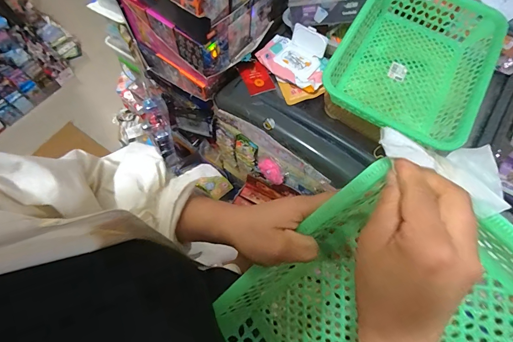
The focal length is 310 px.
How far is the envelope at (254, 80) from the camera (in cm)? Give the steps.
Edge pixels: (247, 62), (264, 92)
Physical span ≈ 8.1 cm
Apparent span = √((264 − 247)² + (92 − 62)²) = 34 px
Depth = focal length × physical span ÷ apparent span = 310 × 8.1 ÷ 34 = 73.9 cm
